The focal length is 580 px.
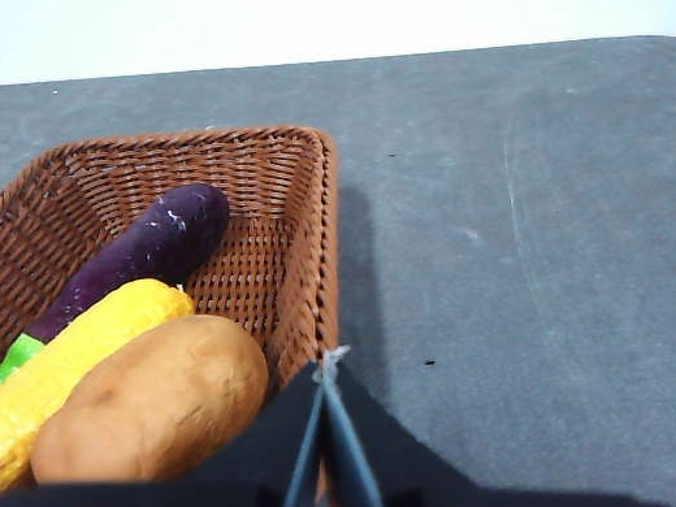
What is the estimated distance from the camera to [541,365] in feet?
0.927

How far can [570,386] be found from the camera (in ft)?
0.891

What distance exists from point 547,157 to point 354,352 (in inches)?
10.03

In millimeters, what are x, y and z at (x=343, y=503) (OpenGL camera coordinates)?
(1, -45, -105)

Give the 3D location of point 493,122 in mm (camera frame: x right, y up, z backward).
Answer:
(137, 116, -523)

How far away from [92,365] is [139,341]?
2.6 cm

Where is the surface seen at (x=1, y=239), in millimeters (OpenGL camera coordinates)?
(-180, 7, -313)

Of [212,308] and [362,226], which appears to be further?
[362,226]

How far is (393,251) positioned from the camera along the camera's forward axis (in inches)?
14.59

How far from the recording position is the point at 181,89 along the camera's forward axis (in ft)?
2.170

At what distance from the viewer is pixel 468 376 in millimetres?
280

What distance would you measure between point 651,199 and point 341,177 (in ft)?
0.714

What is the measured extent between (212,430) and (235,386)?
0.057 ft

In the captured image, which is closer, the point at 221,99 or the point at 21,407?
the point at 21,407

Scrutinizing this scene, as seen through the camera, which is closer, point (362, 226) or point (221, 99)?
point (362, 226)

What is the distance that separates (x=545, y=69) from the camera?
623 millimetres

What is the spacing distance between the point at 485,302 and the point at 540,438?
91mm

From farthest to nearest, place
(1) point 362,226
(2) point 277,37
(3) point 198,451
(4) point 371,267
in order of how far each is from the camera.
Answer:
(2) point 277,37, (1) point 362,226, (4) point 371,267, (3) point 198,451

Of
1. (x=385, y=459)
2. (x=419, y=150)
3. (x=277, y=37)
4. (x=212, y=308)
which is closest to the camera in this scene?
(x=385, y=459)

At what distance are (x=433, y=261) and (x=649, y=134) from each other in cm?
24.9

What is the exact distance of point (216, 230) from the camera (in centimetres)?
35.2

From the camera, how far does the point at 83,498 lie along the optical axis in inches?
2.19

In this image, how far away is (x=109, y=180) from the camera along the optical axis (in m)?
0.384
